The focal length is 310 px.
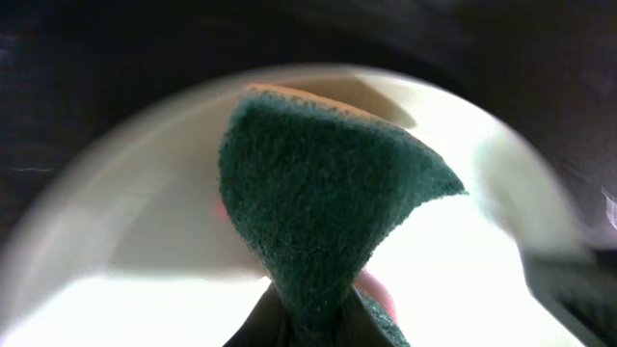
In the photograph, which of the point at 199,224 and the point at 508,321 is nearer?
the point at 199,224

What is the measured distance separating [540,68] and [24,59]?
0.524ft

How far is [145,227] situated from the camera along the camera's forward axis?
0.10 metres

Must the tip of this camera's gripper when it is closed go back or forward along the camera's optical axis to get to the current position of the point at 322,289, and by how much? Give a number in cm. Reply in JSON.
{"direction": "back", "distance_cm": 2.2}

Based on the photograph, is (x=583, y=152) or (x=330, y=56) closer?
(x=330, y=56)

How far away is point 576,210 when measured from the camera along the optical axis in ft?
0.40

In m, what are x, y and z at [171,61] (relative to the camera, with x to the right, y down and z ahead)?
(-0.041, -0.033, 0.091)

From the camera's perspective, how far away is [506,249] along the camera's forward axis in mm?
119

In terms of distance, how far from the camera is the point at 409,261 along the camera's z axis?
0.382ft

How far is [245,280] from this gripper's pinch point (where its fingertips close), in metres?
0.03

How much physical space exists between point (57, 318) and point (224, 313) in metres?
0.05

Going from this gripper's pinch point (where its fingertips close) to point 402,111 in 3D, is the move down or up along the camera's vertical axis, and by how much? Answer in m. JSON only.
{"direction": "up", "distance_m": 0.054}

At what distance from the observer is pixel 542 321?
0.13 meters

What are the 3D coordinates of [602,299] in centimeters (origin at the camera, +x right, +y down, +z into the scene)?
(8.8, 3.8, 9.4)

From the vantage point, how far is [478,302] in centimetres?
12.4

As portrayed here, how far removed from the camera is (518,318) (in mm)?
128

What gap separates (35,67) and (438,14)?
11.9cm

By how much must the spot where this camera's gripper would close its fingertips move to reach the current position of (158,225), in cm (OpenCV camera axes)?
(-5.0, -1.7, 0.8)

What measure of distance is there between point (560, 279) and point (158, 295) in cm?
13.8

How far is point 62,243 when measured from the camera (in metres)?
0.10

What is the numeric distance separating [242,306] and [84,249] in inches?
2.15

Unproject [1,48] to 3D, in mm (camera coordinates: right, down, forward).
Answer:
(-82, -33, 82)

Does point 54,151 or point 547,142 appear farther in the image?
point 547,142

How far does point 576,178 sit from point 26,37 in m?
0.18

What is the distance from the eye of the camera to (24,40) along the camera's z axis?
0.271 ft
